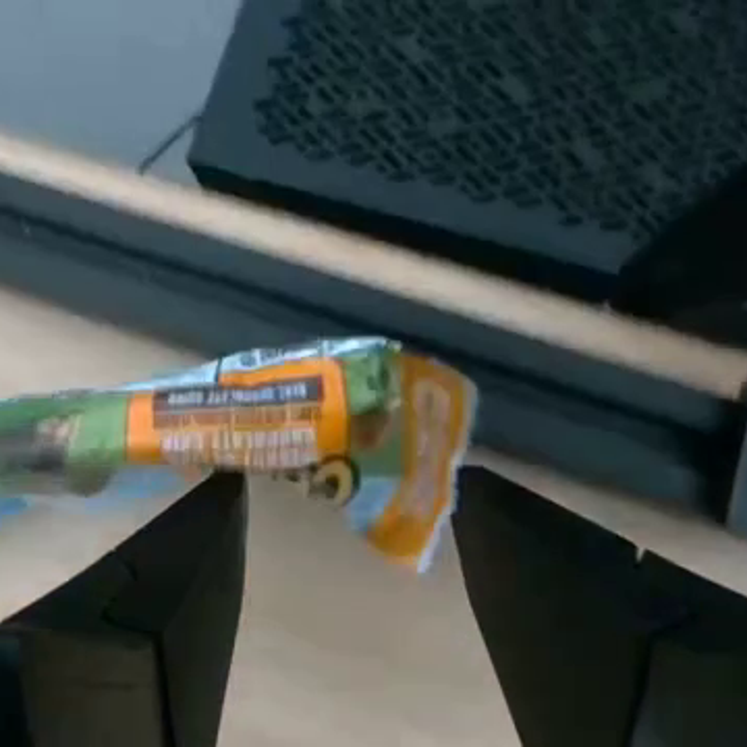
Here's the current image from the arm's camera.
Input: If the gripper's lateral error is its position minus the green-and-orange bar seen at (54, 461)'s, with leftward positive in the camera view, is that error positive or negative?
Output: Negative
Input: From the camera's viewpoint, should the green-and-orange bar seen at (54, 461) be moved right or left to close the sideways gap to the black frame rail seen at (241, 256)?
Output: Right
